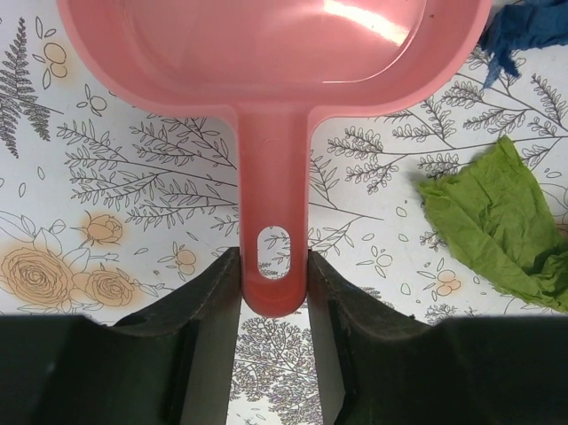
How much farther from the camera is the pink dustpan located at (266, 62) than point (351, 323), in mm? 64 mm.
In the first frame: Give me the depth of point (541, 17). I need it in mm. 123 mm.
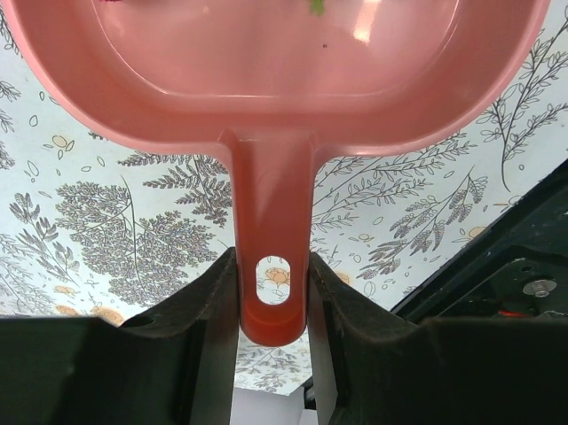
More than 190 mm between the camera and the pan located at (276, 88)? No.
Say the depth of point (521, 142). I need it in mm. 160 mm.
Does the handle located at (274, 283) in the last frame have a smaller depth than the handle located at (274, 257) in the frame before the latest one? No.
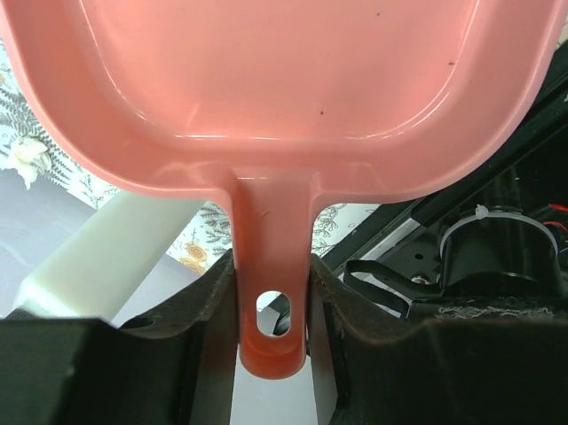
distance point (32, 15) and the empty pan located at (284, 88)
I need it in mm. 73 mm.
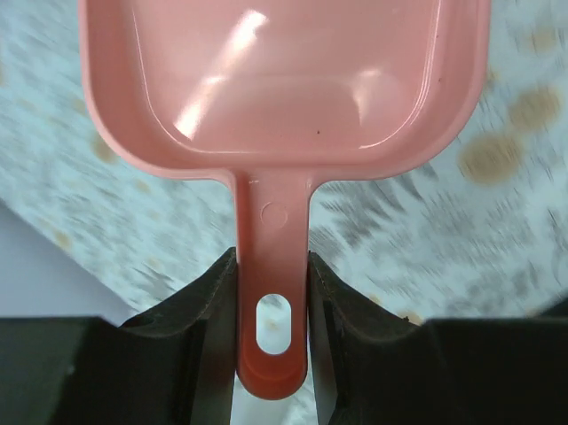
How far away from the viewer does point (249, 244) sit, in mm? 121 mm.
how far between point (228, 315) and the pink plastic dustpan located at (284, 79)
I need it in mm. 95 mm.
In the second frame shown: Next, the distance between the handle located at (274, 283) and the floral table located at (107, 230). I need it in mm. 124 mm.
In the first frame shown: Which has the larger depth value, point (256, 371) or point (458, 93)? Point (256, 371).
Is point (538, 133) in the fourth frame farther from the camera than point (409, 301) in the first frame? Yes.
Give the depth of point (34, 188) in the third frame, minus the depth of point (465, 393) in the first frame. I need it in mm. 403 mm.
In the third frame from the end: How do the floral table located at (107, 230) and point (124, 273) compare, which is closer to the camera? The floral table located at (107, 230).
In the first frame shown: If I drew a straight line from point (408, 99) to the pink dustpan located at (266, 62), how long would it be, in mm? 56 mm.
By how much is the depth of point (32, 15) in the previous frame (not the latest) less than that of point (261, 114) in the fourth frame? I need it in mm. 45 mm.
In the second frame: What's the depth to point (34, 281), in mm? 293 mm.
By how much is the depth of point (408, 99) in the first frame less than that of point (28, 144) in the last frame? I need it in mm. 377 mm.
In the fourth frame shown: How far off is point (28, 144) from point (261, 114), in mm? 503 mm.
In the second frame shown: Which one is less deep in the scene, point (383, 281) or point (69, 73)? Point (69, 73).
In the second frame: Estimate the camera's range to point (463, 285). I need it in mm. 259 mm.
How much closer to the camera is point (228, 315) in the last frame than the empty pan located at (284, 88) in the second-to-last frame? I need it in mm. 37 mm.
